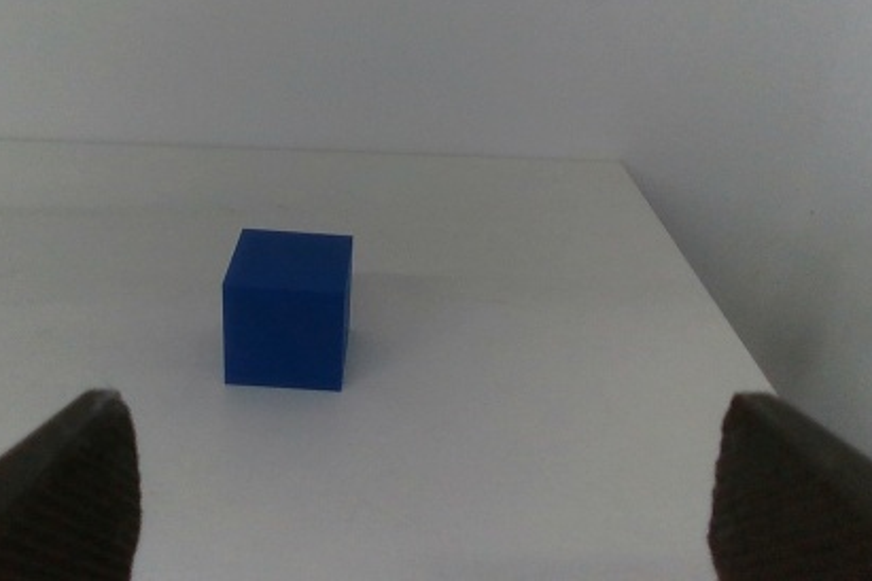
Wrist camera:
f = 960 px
Tell me the width of the blue cube @ (287,310) in the real world. Round it. Spell it out.
Answer: Five centimetres
please estimate depth for the blue cube @ (287,310)
Round it. Spell it out.
Answer: Forty centimetres
